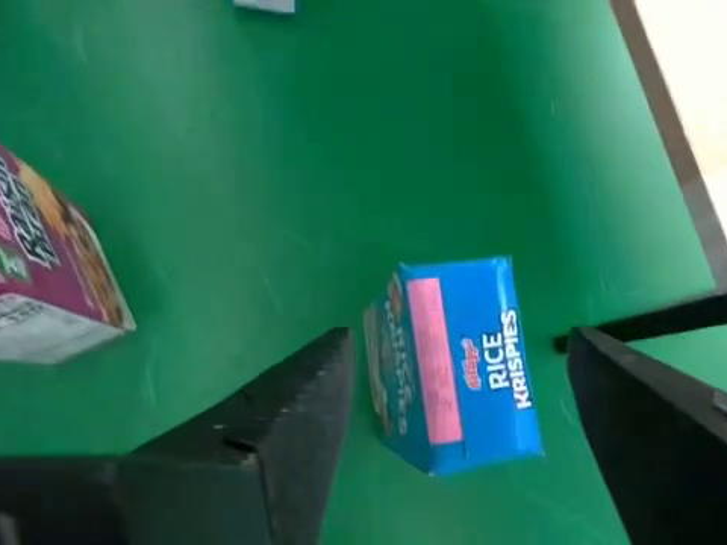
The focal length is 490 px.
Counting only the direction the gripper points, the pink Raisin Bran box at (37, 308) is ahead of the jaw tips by 56 millimeters.
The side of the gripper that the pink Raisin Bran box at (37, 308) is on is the left.
